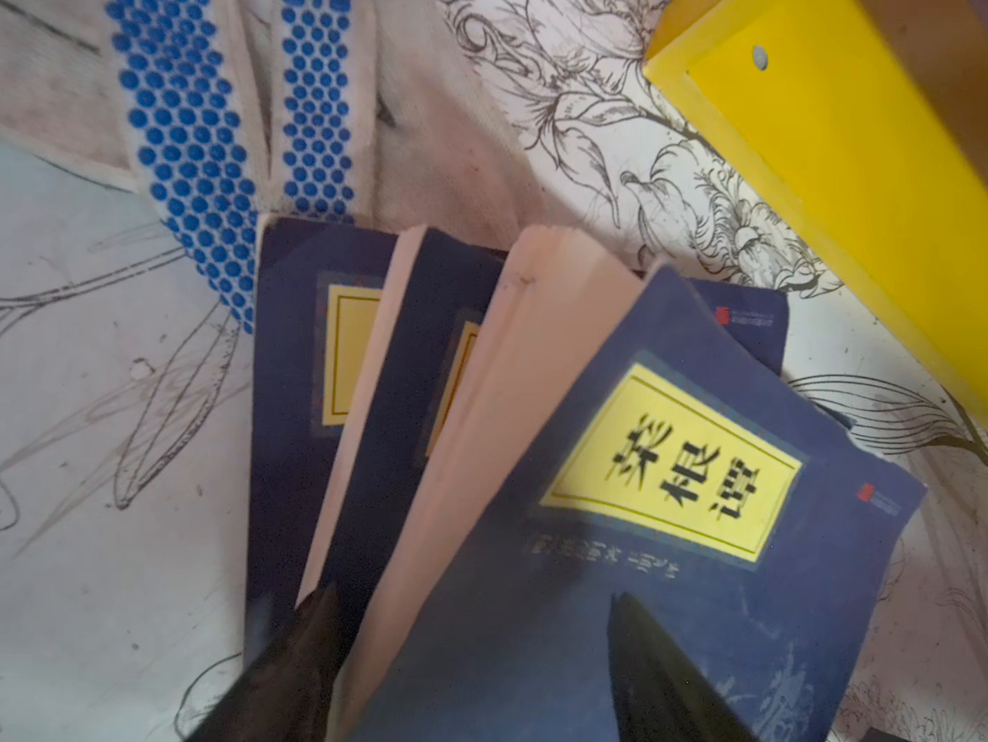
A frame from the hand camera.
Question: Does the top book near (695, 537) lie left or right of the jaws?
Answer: Should be right.

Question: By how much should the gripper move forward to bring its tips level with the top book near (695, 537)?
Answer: Close to 0.026 meters.

